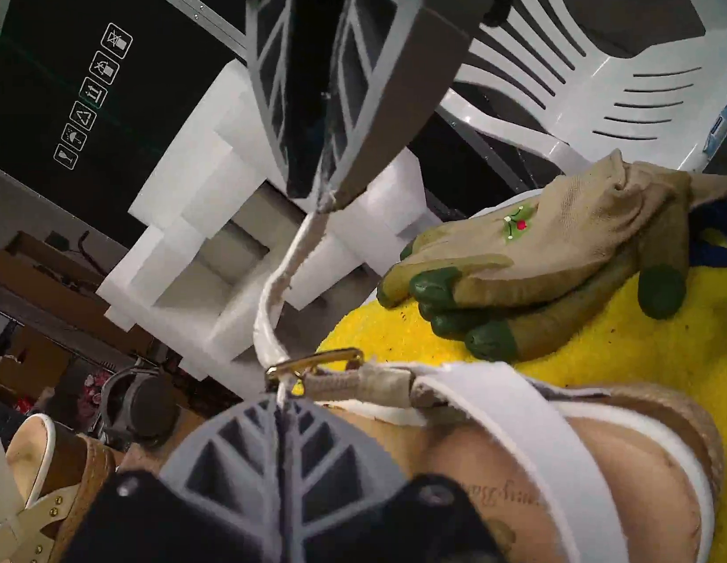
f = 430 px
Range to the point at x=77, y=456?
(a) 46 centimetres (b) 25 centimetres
(b) 25 centimetres
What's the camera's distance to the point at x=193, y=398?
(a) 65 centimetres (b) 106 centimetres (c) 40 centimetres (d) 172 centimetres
(d) 172 centimetres
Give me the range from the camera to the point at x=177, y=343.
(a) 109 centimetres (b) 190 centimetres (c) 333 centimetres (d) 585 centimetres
(a) 109 centimetres
